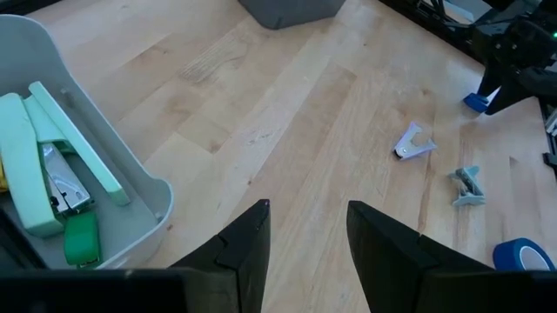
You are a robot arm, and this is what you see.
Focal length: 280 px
The spot at pixel (73, 109) is how far from the camera in inches?
9.8 inches.
Along the viewing direction, how far away is the spot at pixel (223, 60) in inches?
14.1 inches.
Next: the spot at pixel (154, 199) or the spot at pixel (505, 69), which is closer to the camera?
The spot at pixel (154, 199).
How far away from the viewer does the spot at pixel (349, 93) sit in inches?
15.9 inches.
Compute the depth of the spot at pixel (275, 238) in camera coordinates. Answer in inches.
10.2 inches.
Checking: how far is the spot at pixel (275, 238) from the spot at pixel (223, 60) in inches?
9.2 inches.
How far is it from the spot at pixel (505, 69) over to the spot at pixel (349, 93) in inches?
9.6 inches.
